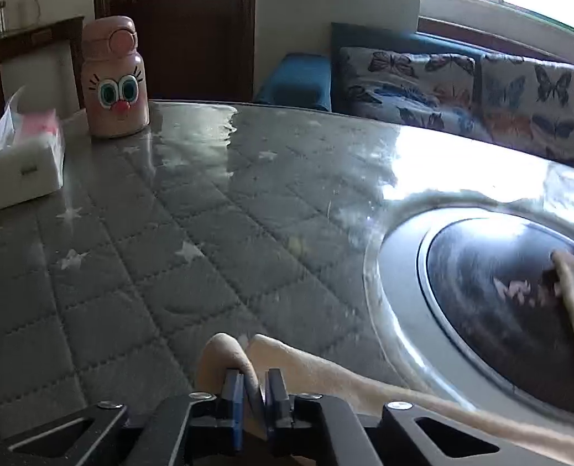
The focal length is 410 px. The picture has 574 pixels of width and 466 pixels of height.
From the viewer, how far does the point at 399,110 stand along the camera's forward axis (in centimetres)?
149.3

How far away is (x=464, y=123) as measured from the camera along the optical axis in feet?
5.044

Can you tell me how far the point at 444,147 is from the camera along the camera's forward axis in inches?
20.07

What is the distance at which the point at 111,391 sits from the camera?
184 mm

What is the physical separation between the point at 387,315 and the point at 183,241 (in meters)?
0.153

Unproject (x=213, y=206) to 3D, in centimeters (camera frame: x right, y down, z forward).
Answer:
(-6.1, -2.3, 33.9)

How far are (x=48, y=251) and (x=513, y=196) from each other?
1.522ft

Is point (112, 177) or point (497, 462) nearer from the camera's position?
point (497, 462)

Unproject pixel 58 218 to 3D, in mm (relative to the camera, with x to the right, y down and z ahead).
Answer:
(-195, -17, 316)

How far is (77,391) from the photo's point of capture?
18.1 centimetres

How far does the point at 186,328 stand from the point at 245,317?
0.035 metres

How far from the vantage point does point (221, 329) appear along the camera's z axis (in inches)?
8.92

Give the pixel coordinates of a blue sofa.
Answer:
[307,81]

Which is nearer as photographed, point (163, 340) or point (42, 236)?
point (163, 340)

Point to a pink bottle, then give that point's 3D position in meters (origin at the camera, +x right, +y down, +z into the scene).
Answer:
[115, 78], at (-0.196, -0.187, 0.430)

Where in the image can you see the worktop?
[151, 244]

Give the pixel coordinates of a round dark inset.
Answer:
(494,299)

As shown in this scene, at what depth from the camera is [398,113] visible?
149.0 cm

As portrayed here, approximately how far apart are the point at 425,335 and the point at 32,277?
0.268 metres

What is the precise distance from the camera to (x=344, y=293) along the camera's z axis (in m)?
0.262

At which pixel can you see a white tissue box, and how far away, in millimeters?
(21, 166), 317 millimeters

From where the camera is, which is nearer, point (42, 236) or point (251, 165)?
point (42, 236)
